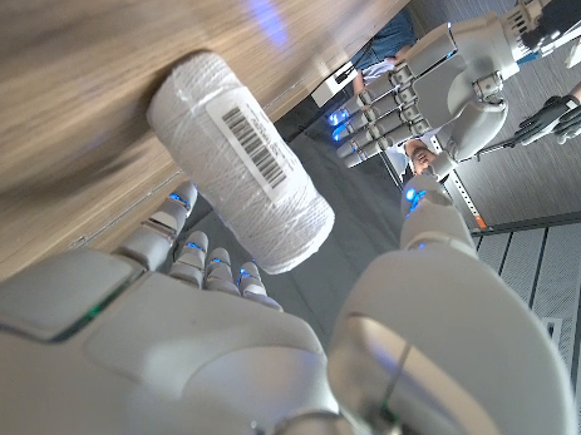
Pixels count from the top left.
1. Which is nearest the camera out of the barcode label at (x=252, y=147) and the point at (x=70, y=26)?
The point at (x=70, y=26).
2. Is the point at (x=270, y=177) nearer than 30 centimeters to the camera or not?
Yes.
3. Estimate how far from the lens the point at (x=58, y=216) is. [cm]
16.6 centimeters.
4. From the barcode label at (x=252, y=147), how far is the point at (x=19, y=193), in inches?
3.9 inches.
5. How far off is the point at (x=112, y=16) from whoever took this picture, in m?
0.075 meters.
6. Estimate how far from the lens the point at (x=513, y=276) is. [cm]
172.0 centimeters.
